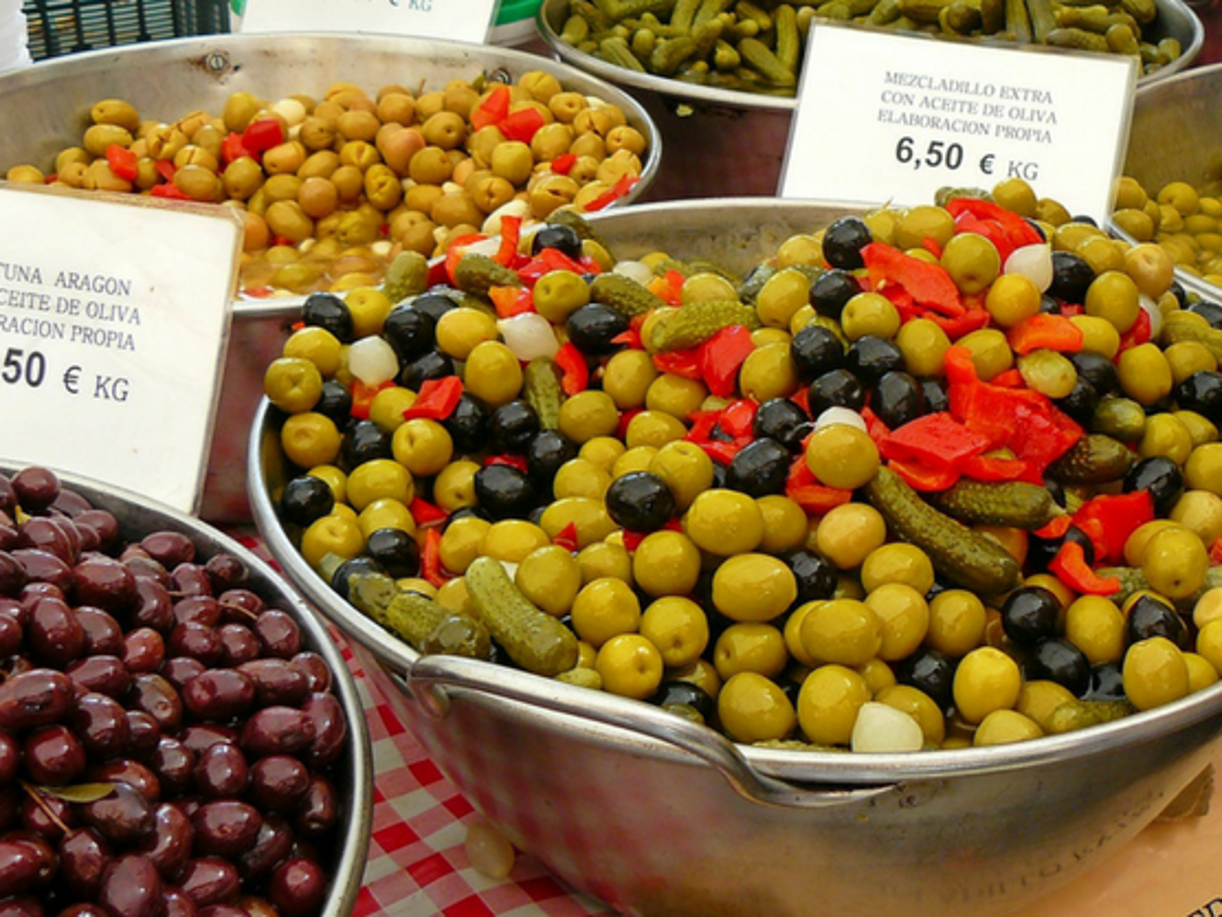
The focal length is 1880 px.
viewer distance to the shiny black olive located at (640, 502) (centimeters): 58
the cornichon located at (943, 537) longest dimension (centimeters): 5
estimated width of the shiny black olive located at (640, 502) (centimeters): 2
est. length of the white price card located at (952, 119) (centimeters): 14
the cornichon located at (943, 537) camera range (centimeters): 57
